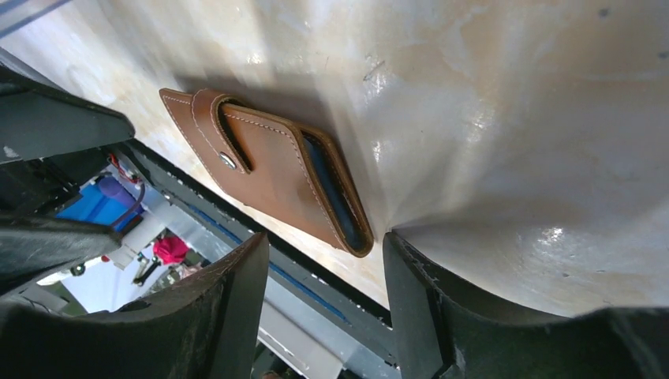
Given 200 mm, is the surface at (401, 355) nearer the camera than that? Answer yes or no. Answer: Yes
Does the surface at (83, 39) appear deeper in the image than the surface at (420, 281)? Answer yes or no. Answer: Yes
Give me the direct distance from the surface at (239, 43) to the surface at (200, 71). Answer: Around 42 mm
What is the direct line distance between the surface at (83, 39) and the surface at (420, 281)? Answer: Around 254 mm
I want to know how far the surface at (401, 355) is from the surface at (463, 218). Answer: Around 49 mm
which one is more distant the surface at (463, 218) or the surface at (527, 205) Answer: The surface at (463, 218)
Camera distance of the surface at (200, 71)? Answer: Around 147 mm
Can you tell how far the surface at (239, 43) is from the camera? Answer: Around 114 mm
